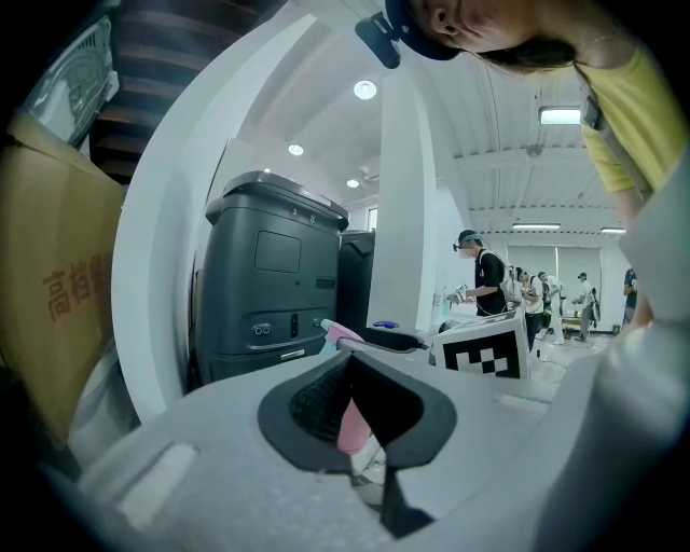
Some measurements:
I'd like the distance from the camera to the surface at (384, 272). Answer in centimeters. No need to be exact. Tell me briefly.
The surface at (384, 272) is at a depth of 71 cm.
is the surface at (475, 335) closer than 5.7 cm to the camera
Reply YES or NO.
NO.
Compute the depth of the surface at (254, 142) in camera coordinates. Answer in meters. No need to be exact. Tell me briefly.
The range from the camera to the surface at (254, 142) is 4.04 m.
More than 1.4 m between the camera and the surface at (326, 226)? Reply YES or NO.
NO.
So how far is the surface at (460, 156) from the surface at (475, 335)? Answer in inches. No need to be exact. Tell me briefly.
The surface at (475, 335) lies at a distance from the surface at (460, 156) of about 111 in.
